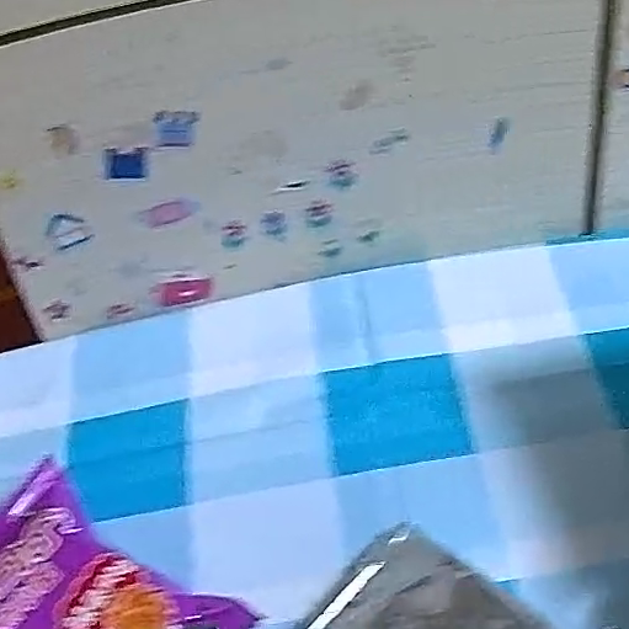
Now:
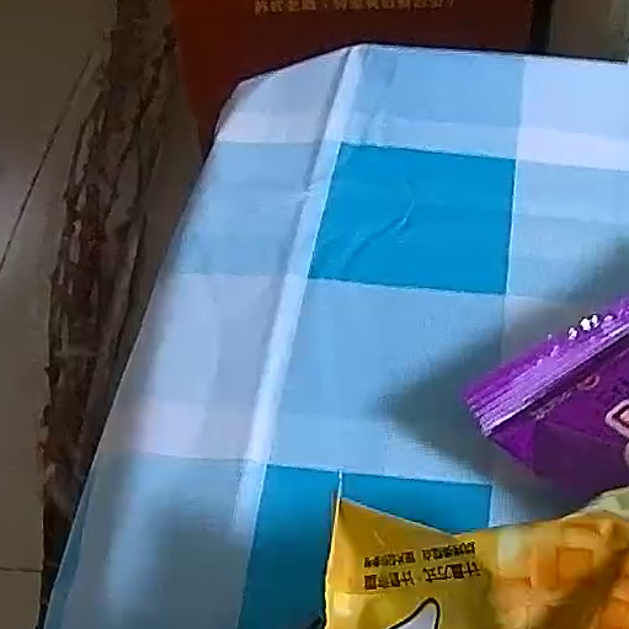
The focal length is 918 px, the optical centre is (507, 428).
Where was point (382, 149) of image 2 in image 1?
out of view
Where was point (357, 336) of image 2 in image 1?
out of view
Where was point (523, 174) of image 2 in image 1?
out of view
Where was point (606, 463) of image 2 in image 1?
out of view
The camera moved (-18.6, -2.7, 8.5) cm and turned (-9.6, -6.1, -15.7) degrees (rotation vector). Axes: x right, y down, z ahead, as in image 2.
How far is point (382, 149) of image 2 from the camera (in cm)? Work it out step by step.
Same point in image 1: out of view, so can't triangulate
Estimated depth ≈ 26.7 cm
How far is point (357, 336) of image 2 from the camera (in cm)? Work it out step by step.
Same point in image 1: out of view, so can't triangulate
Estimated depth ≈ 23.3 cm
